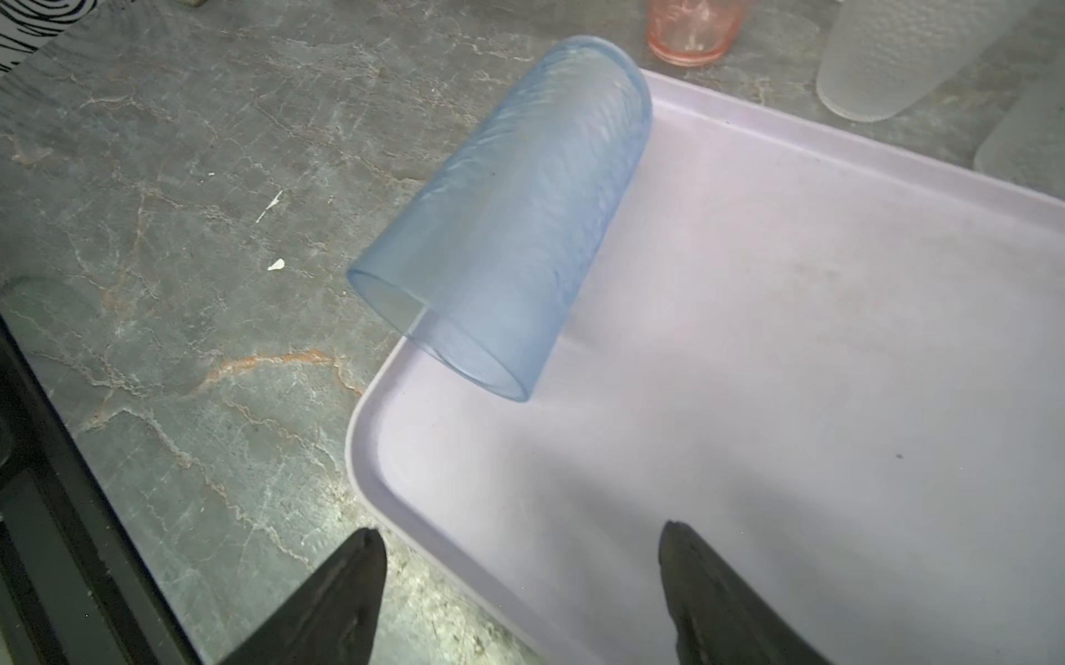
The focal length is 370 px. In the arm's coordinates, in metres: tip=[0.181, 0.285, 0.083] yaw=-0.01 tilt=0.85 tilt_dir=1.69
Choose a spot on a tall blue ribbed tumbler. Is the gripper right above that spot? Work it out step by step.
Tall blue ribbed tumbler: at (471, 273)
Going straight down, the gripper lands at: (540, 519)
Offset right in the image ≈ -0.015 m
Offset up in the image ≈ 0.076 m
Image right, in the arm's axes = (cos(yaw), sin(yaw)) = (cos(-0.01), sin(-0.01)) = (1.000, -0.010)
Image up, in the arm's axes = (-sin(yaw), cos(yaw)) = (0.010, 1.000)
Move = offset right * image right + offset up * image up = -0.015 * (1.000, -0.010) + 0.076 * (0.010, 1.000) = (-0.014, 0.076) m
Goal = tip + move = (0.181, 0.285) + (-0.014, 0.076) = (0.167, 0.361) m
Distance to move = sqrt((-0.014)^2 + 0.076^2) = 0.077 m
Lined up (within 0.02 m)? 0.077 >= 0.02, so no
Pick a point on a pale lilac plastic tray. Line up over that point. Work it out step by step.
Pale lilac plastic tray: at (800, 386)
Going straight down, the gripper lands at: (540, 519)
Offset right in the image ≈ 0.119 m
Offset up in the image ≈ 0.052 m
Image right, in the arm's axes = (cos(yaw), sin(yaw)) = (cos(-0.01), sin(-0.01)) = (1.000, -0.010)
Image up, in the arm's axes = (-sin(yaw), cos(yaw)) = (0.010, 1.000)
Move = offset right * image right + offset up * image up = 0.119 * (1.000, -0.010) + 0.052 * (0.010, 1.000) = (0.120, 0.051) m
Goal = tip + move = (0.181, 0.285) + (0.120, 0.051) = (0.301, 0.336) m
Distance to move = sqrt(0.120^2 + 0.051^2) = 0.130 m
Lined up before moving (within 0.02 m)? 0.130 >= 0.02, so no
